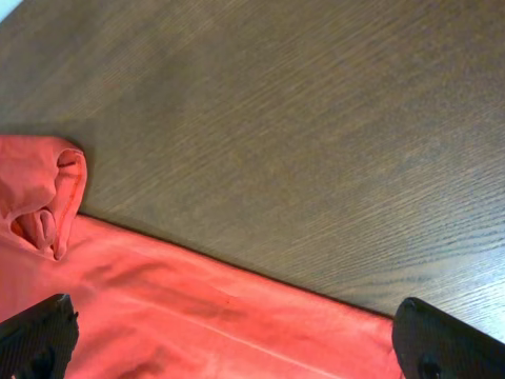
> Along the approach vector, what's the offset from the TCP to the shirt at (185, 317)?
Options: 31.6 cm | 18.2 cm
18.2 cm
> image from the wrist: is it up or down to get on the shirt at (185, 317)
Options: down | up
down
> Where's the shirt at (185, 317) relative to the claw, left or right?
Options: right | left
left
